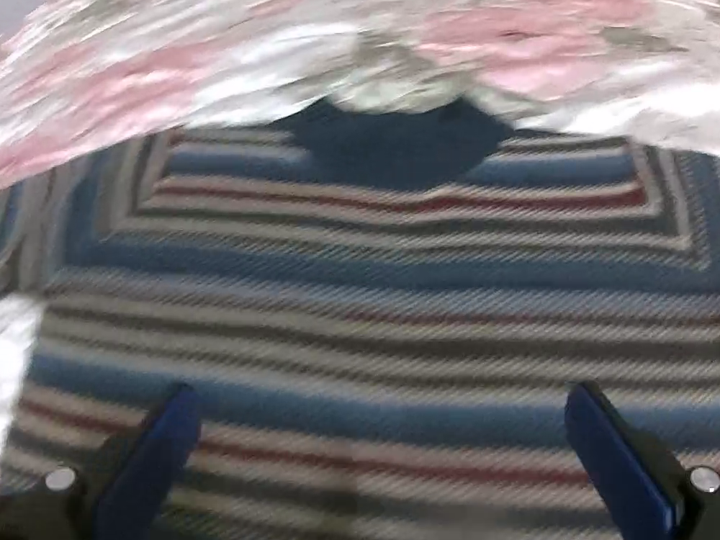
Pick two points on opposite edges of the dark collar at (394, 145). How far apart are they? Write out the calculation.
Real span ≈ 16.6 cm
Endpoints: (300, 146), (499, 145)
Span in pixels = √((499 − 300)² + (146 − 145)²) = 199 px
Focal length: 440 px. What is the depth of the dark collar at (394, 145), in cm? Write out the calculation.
Depth = focal length × real span ÷ span in pixels = 440 × 16.6 ÷ 199 = 36.7 cm
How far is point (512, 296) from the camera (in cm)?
27.4
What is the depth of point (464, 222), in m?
0.31
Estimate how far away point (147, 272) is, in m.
0.29
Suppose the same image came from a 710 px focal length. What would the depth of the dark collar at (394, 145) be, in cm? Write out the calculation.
Depth = focal length × real span ÷ span in pixels = 710 × 16.6 ÷ 199 = 59.2 cm
